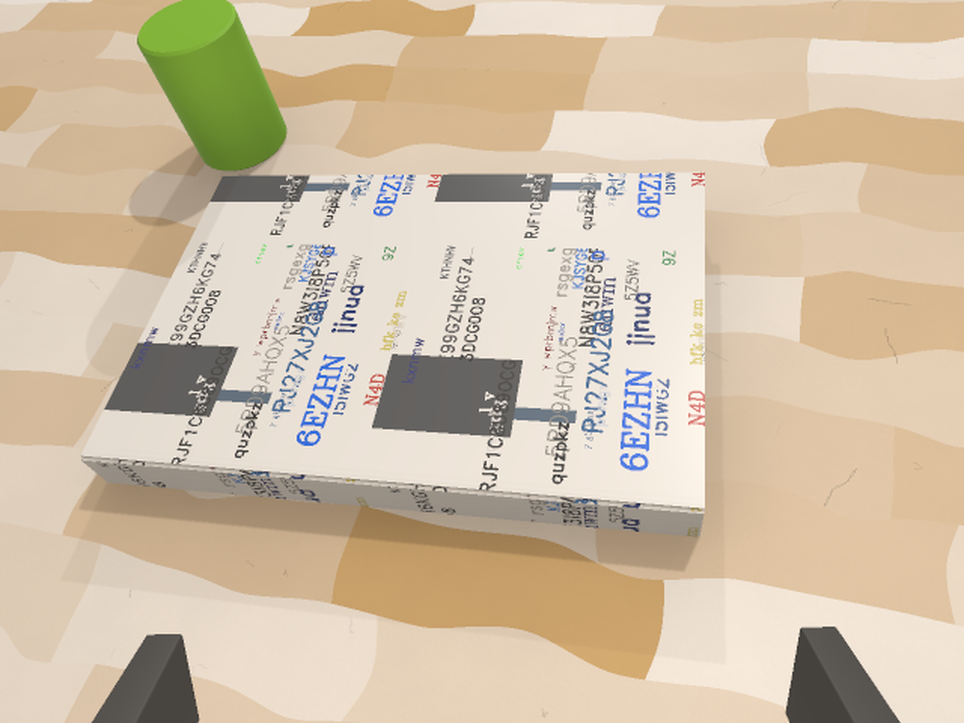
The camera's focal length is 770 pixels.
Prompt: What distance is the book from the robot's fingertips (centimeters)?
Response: 12.9 cm

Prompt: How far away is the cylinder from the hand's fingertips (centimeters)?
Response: 25.2 cm

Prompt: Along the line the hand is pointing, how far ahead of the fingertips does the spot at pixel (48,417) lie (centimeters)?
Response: 14.5 cm

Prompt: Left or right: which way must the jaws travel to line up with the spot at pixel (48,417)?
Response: left

